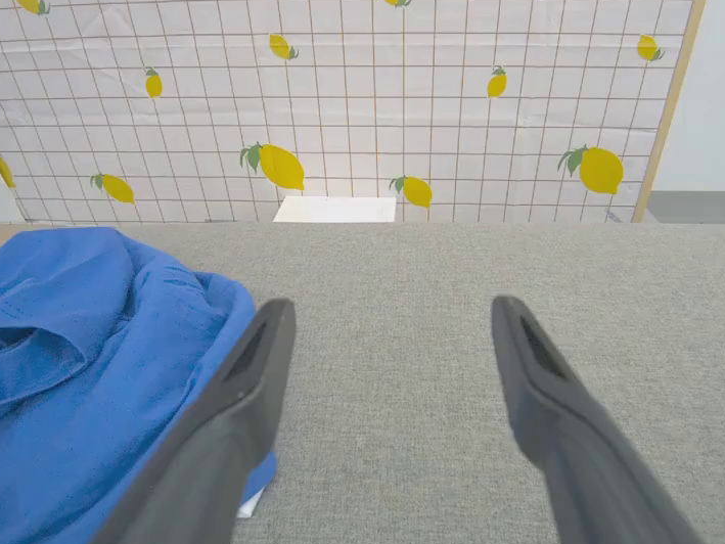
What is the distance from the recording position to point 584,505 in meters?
0.07

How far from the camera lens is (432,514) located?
216 mm

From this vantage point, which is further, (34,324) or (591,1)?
(591,1)

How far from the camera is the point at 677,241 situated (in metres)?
0.40

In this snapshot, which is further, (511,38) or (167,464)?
(511,38)

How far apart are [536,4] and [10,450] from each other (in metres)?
0.83

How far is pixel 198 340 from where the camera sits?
26.9 centimetres

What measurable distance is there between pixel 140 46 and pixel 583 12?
715mm

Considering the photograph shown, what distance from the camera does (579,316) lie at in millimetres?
316

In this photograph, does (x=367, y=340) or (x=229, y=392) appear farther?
(x=367, y=340)

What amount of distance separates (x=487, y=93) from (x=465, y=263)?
1.814 feet

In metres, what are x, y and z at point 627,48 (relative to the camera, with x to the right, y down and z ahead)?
(0.417, -0.354, 0.769)

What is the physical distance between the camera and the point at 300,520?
21.8 cm

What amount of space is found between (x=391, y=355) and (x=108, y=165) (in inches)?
35.01

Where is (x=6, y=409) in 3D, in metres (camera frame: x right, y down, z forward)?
(-0.164, 0.063, 0.228)

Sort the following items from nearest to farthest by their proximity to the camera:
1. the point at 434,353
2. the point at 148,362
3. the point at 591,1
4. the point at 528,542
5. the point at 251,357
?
the point at 251,357, the point at 528,542, the point at 148,362, the point at 434,353, the point at 591,1

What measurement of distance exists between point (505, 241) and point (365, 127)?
542 millimetres

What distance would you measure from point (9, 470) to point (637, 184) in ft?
3.20

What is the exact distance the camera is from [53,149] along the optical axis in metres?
0.97

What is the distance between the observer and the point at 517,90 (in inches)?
32.33

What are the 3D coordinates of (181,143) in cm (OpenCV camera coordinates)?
(-33.7, -24.1, 93.5)

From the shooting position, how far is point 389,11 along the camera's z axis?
30.50 inches

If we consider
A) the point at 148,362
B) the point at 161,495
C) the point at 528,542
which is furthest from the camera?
the point at 148,362
